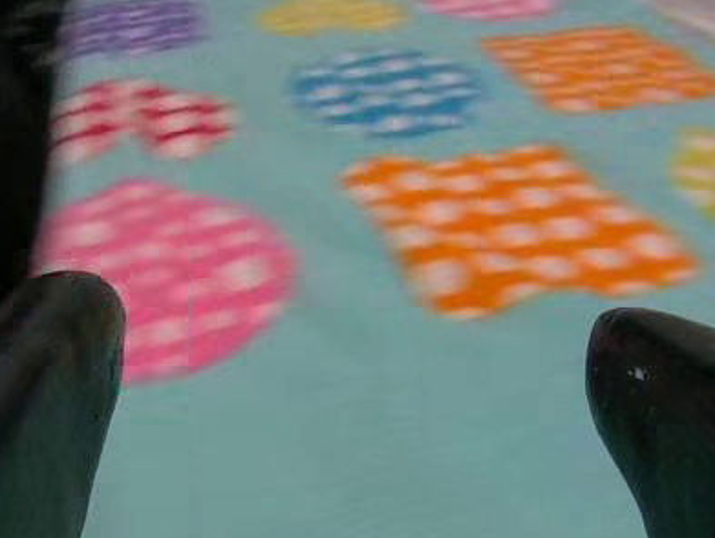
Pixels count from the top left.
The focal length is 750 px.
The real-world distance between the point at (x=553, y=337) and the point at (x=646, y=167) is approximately 0.17 m.
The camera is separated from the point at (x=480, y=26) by 0.61 m.
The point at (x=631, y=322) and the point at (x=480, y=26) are 0.56 m apart.
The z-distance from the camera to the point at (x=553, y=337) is 0.30 m.
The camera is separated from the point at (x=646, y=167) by 0.43 m.
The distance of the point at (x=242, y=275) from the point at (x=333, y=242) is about 0.05 m.
